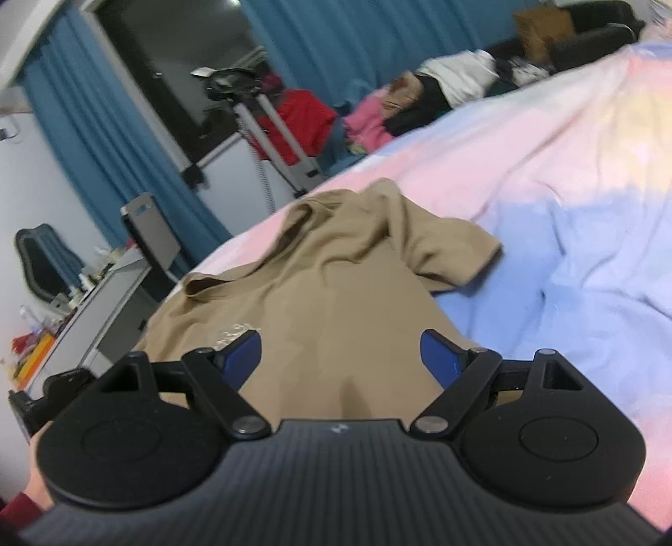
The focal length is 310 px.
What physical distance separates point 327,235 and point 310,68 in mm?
1277

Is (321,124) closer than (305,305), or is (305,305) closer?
(305,305)

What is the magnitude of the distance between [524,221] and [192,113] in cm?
185.4

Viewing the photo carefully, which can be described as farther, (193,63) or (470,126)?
(193,63)

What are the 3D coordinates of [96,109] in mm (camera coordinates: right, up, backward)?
(-1384, 852, -1198)

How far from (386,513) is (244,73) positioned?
1.303 m

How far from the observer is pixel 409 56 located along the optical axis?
127.9 centimetres

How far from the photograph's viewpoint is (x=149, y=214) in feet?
4.085

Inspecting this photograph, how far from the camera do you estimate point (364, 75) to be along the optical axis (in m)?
1.307

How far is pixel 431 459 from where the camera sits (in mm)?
48

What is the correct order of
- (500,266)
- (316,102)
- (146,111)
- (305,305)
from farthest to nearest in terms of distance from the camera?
(146,111) > (316,102) > (305,305) > (500,266)

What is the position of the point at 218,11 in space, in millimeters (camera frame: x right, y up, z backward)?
(-686, 1384, -1220)

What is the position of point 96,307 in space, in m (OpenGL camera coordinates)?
(-1.059, -0.202, -1.034)

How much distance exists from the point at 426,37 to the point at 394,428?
1684 millimetres

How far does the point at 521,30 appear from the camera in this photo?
1039mm

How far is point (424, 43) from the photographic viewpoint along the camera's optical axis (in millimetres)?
1241

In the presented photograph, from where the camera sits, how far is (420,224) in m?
0.285

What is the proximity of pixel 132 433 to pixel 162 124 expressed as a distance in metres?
1.963

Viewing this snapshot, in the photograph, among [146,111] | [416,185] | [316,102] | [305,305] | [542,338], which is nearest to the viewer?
[542,338]

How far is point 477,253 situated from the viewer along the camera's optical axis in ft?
0.759

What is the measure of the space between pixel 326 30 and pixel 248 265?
51.35 inches

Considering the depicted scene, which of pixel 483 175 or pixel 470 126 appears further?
pixel 470 126

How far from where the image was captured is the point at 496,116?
0.418 meters
